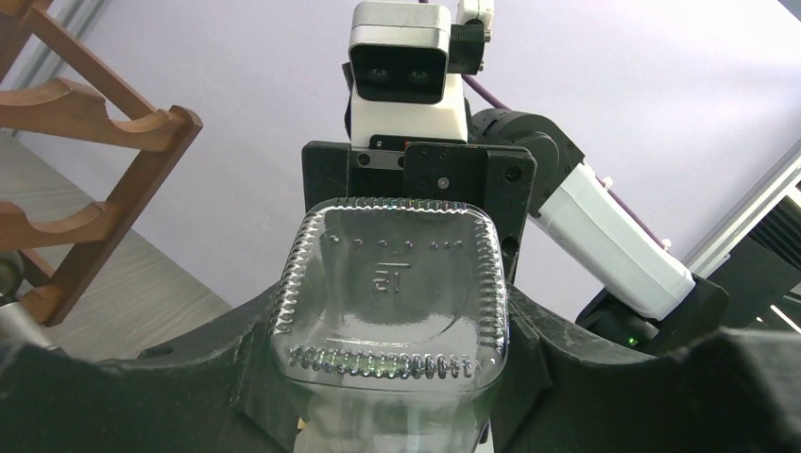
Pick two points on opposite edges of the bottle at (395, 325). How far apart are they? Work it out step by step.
Physical size ≈ 5.4 cm
Endpoints: (270, 325), (507, 325)
Apparent size = 507 - 270 = 237 px
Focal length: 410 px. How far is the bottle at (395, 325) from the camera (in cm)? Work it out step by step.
Depth = focal length * physical size / apparent size = 410 * 5.4 / 237 = 9.3 cm
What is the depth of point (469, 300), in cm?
9.6
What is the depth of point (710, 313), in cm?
35.5
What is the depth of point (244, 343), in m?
0.08
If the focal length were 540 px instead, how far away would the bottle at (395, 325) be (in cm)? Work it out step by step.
Depth = focal length * physical size / apparent size = 540 * 5.4 / 237 = 12.3 cm
